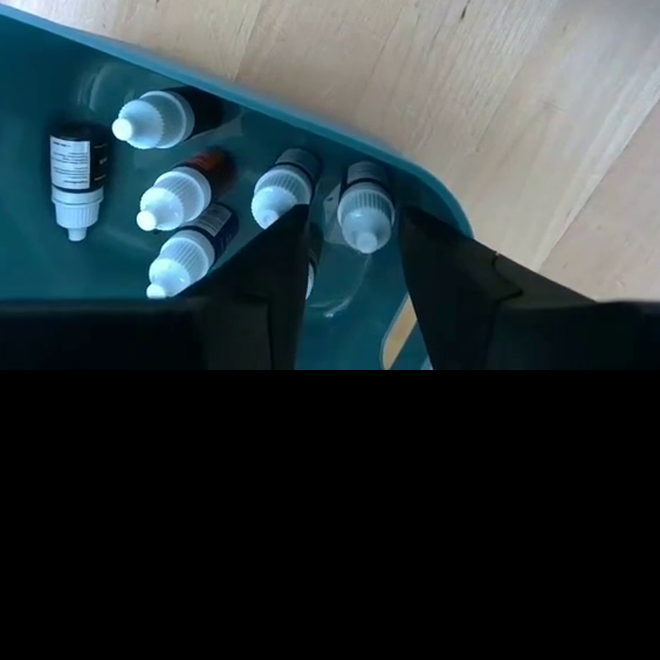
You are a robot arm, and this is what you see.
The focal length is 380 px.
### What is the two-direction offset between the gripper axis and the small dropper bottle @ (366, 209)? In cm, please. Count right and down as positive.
0.2, -0.6

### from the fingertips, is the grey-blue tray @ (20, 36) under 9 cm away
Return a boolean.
false

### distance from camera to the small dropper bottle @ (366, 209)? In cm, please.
10.4

